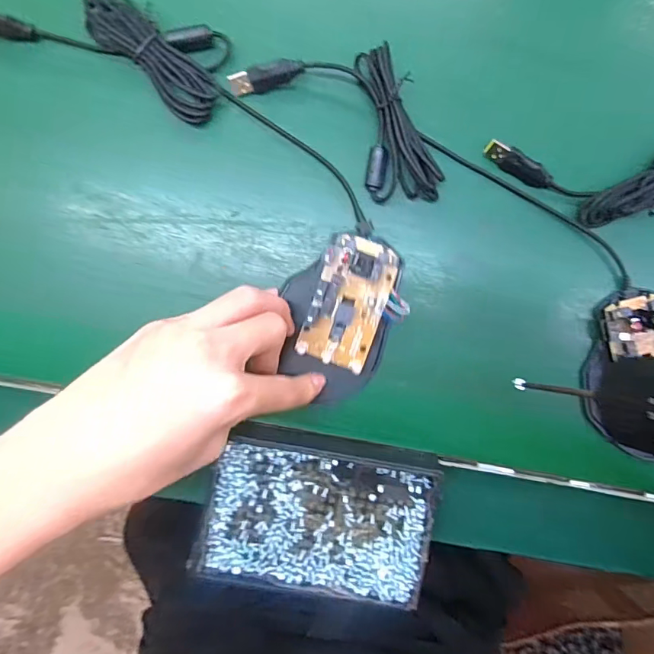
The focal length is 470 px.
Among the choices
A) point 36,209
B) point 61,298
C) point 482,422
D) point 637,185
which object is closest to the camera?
point 637,185

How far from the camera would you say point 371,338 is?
30.0 cm

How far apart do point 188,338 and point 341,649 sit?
272mm

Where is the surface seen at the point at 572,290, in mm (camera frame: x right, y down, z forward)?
(171, -25, 307)

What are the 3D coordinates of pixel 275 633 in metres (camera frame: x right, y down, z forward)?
(-0.034, 0.222, 0.377)

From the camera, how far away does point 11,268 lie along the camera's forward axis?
3.383 feet

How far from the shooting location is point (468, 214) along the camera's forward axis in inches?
12.48

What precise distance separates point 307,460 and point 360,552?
2.67 inches

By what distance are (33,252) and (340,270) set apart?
990 millimetres

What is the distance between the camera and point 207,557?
12.26 inches

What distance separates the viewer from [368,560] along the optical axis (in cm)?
30.9

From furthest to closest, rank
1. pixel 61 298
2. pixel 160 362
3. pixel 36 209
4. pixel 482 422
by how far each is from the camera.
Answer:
pixel 61 298 → pixel 36 209 → pixel 482 422 → pixel 160 362

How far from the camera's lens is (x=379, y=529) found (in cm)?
30.7

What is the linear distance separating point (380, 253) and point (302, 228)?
54 millimetres

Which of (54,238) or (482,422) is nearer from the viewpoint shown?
(482,422)

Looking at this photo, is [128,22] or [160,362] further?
[128,22]

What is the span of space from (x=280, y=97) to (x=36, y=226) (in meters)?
0.914

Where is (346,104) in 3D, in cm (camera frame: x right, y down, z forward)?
(1.4, -14.8, 29.5)

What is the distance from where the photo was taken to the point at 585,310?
30.3 cm

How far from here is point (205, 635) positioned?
0.392m

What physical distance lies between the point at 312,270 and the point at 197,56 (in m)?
0.153

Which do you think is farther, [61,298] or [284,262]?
[61,298]

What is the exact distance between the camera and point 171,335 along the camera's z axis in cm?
23.7
